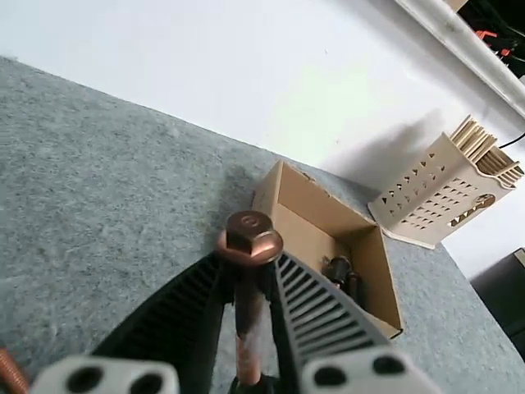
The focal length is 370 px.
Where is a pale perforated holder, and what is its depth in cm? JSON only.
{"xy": [444, 190], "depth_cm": 51.2}
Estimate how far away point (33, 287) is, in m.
0.224
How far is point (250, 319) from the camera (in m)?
0.125
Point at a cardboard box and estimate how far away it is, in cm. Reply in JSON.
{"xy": [317, 227], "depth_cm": 46.0}
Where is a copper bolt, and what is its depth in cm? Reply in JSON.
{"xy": [11, 375], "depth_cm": 18.4}
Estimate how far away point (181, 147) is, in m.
0.406
